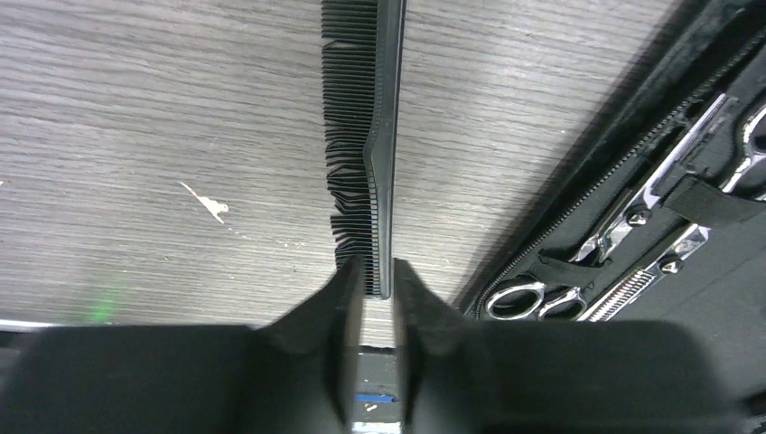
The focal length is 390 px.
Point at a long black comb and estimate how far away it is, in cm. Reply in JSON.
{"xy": [362, 23], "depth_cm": 11.0}
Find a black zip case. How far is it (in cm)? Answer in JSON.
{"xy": [642, 248], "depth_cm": 16.6}
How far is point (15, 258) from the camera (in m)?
0.17
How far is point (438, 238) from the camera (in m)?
0.17
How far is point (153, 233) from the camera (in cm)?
16.6
